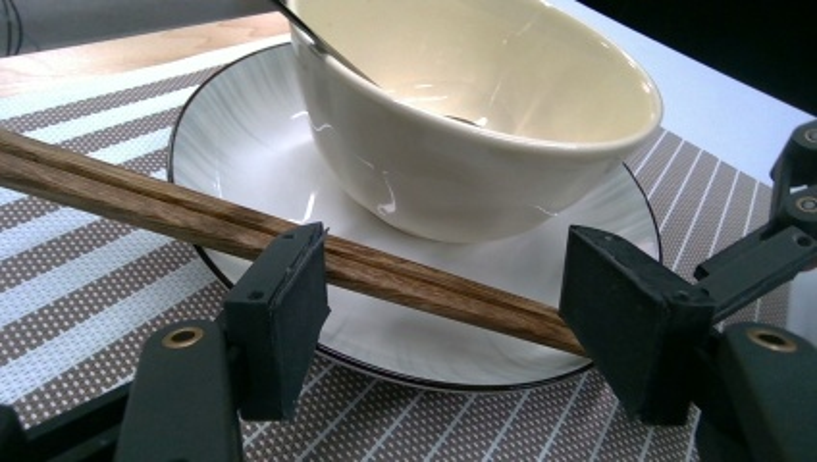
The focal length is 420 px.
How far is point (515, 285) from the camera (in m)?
0.156
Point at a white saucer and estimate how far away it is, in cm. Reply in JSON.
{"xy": [245, 158], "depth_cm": 15.9}
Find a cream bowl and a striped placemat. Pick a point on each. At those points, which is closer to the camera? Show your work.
Cream bowl: at (494, 62), depth ≈ 18.5 cm
Striped placemat: at (101, 280), depth ≈ 12.8 cm
Comparison: 12.8 < 18.5
Closer to the camera: striped placemat
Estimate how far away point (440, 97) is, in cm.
19.0
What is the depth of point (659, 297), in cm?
6.3
